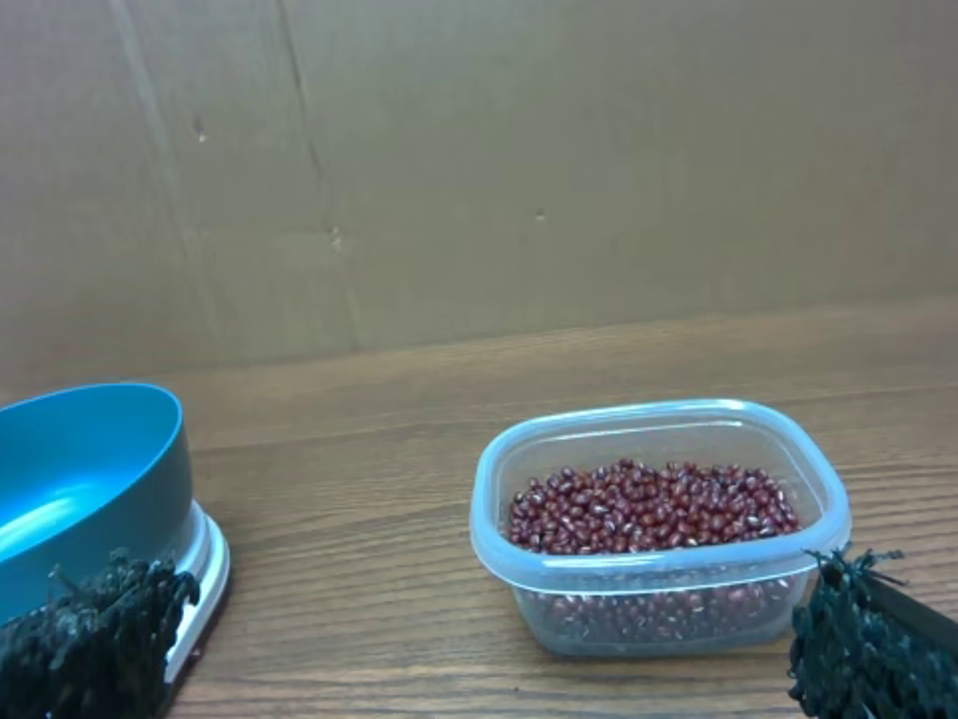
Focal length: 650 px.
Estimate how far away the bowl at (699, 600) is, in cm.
25.7
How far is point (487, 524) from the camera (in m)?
0.274
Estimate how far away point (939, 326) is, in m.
0.529
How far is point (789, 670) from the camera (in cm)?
27.2
